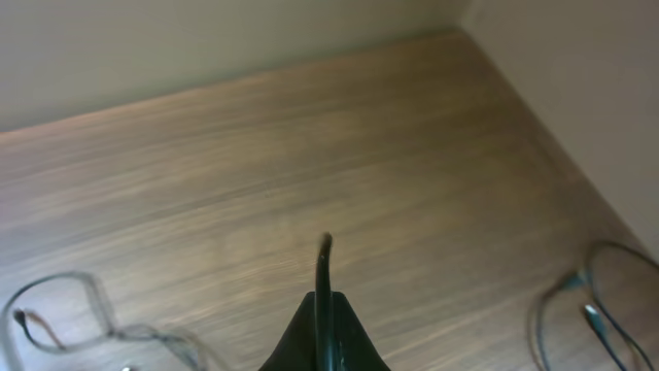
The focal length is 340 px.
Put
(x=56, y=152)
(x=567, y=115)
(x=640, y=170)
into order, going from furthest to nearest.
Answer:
(x=567, y=115) > (x=56, y=152) > (x=640, y=170)

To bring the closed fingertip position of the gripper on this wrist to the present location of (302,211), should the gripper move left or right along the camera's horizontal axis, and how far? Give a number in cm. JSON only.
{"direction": "left", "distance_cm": 3.5}

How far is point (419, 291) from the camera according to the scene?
1.479ft

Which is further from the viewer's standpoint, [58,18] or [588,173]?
[588,173]

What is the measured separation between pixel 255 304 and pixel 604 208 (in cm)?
55.6

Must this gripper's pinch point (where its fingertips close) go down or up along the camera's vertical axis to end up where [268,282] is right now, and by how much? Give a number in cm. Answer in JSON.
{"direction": "down", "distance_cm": 9.6}

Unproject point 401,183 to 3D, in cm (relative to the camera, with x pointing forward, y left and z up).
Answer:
(52.8, -11.8, 0.1)

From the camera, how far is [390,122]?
58.5 centimetres

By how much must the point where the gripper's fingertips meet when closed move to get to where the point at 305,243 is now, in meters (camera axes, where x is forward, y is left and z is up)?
(0.378, 0.029, -0.049)

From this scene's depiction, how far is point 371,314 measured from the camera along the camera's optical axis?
433 millimetres

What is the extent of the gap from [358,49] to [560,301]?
1.784ft

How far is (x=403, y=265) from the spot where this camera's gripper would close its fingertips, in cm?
39.5

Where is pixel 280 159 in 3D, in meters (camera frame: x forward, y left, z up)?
(0.537, 0.073, 0.041)

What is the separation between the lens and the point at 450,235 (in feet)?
1.612

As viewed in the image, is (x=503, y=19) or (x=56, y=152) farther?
(x=503, y=19)

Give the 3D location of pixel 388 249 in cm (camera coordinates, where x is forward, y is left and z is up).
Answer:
(47.6, -8.9, -9.3)

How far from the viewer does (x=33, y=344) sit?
39.7cm

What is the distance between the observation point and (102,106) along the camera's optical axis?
576 millimetres

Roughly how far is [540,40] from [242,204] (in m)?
0.570

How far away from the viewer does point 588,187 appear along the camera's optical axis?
54.4 centimetres

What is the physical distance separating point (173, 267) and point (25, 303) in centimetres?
18.0

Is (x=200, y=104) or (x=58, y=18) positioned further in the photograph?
(x=200, y=104)

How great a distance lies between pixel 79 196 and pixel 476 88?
2.289ft

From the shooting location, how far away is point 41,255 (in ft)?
1.462

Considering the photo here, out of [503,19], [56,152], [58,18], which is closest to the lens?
[58,18]

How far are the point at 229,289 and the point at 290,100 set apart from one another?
333 millimetres

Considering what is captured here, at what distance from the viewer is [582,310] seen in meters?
0.450
